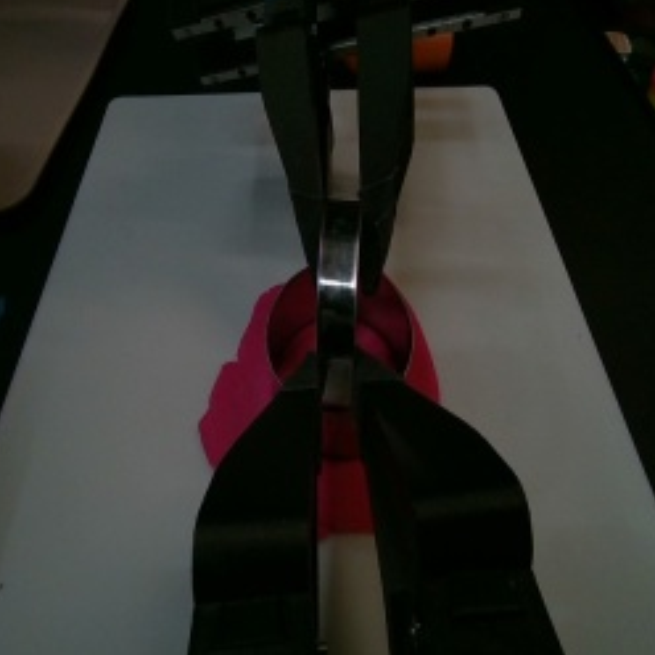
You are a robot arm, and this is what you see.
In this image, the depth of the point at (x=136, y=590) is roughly six inches.
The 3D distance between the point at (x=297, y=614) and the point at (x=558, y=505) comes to five inches.
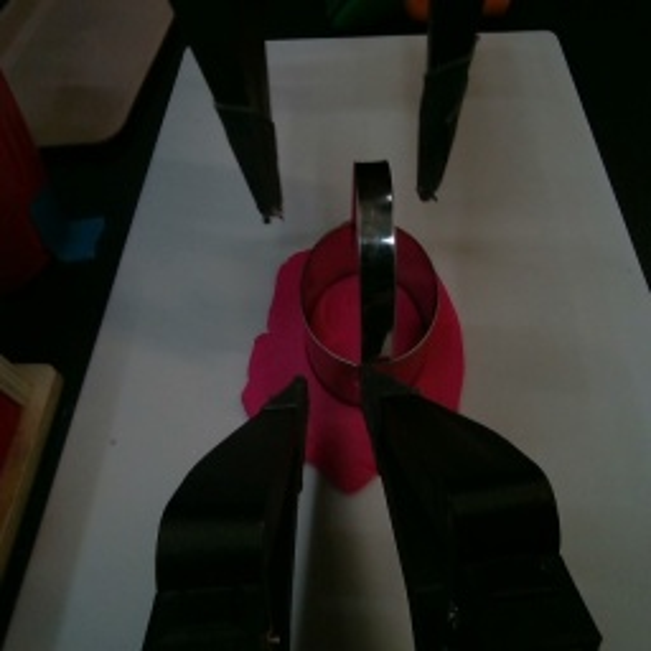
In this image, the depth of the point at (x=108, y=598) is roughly six inches.
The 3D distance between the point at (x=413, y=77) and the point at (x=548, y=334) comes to six inches.
